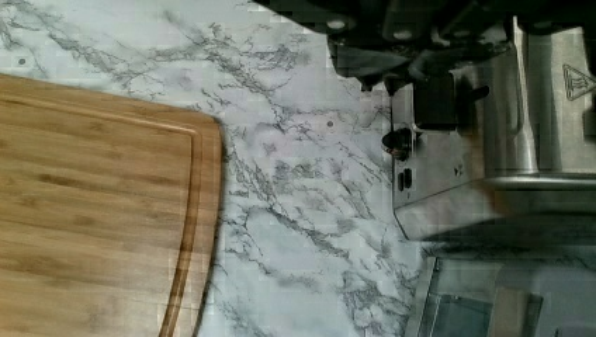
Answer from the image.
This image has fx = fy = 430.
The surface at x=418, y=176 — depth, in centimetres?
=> approx. 33.9 centimetres
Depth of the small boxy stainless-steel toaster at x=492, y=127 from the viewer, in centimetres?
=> approx. 25.8 centimetres
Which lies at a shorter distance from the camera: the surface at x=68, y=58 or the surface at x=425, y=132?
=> the surface at x=425, y=132
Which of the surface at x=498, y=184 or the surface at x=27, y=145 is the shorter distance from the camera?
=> the surface at x=498, y=184
